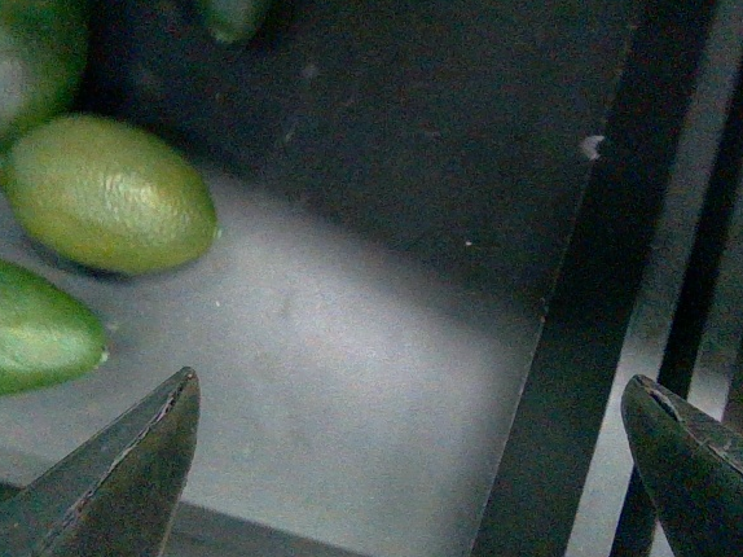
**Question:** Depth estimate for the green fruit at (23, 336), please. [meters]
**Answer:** Its depth is about 0.185 m.

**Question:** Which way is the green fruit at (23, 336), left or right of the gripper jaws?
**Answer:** For the green fruit at (23, 336), it's left.

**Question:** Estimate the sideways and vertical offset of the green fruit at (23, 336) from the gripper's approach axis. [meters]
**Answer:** Go 0.133 m to the left and 0.042 m down.

